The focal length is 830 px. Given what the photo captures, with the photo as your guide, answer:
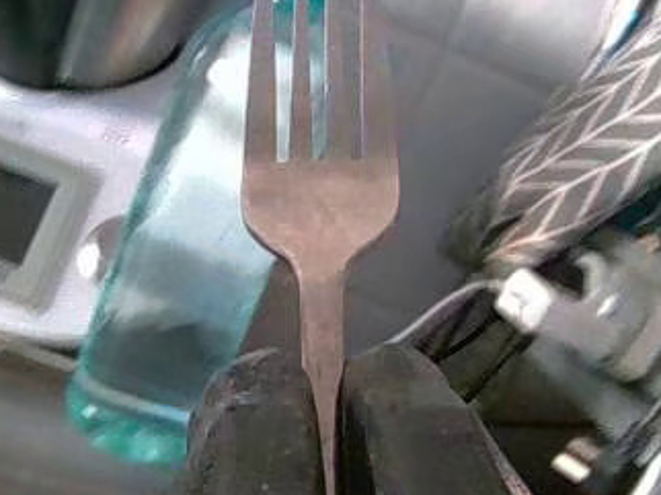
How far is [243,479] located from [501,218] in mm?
543

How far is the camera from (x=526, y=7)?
71.6 centimetres

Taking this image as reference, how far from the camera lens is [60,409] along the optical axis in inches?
14.65

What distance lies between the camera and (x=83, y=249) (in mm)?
402

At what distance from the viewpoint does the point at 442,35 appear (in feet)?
2.339

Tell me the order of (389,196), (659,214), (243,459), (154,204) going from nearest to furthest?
(243,459) → (389,196) → (154,204) → (659,214)

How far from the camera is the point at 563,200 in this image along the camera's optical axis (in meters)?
0.560

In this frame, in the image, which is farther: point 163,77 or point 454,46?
point 454,46

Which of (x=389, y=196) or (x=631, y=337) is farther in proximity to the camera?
(x=631, y=337)

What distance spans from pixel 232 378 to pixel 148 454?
0.968 ft

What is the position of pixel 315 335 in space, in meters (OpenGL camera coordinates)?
(-0.002, -0.011, -0.106)

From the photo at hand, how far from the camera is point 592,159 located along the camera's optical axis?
55.9 cm

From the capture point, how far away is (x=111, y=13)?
45.0 centimetres

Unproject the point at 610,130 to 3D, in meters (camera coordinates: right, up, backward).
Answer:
(0.177, 0.074, -0.562)

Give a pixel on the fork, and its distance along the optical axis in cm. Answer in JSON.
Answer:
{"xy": [308, 155], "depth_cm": 12.5}

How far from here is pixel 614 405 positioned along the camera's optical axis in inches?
18.73

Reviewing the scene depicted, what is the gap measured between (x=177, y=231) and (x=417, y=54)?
430mm
